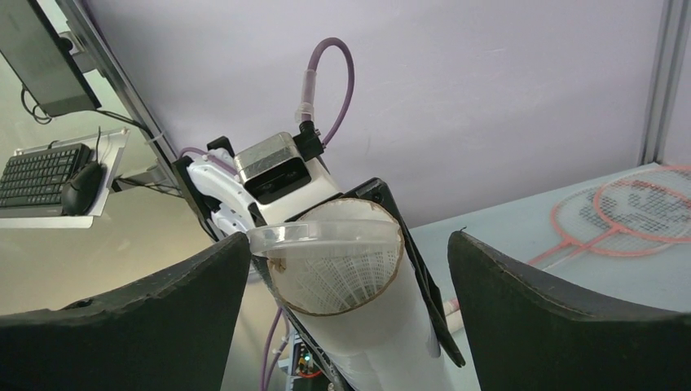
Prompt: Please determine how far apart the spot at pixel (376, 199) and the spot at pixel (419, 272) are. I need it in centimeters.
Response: 5.5 centimetres

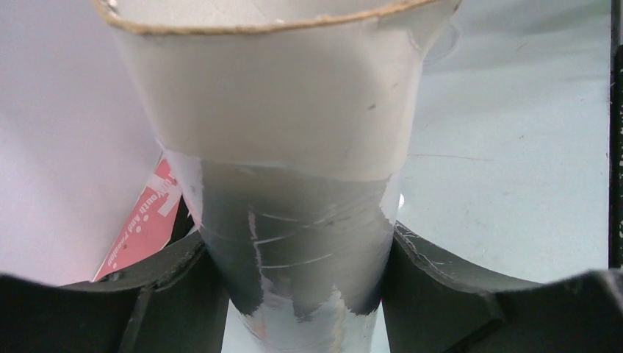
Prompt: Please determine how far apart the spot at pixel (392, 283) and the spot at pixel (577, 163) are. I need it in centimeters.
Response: 30.7 centimetres

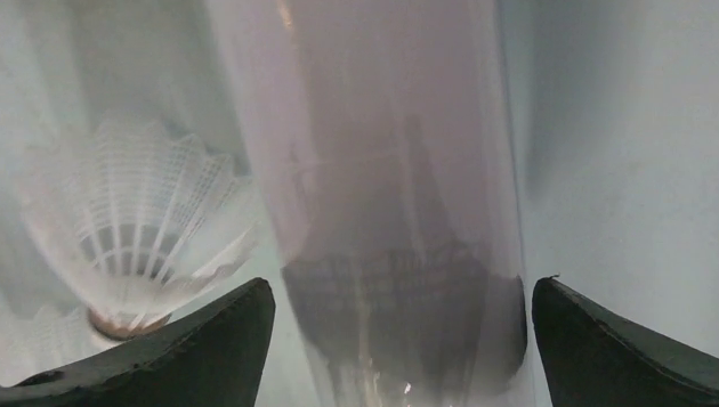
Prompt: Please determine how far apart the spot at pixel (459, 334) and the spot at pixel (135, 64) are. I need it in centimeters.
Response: 13.1 centimetres

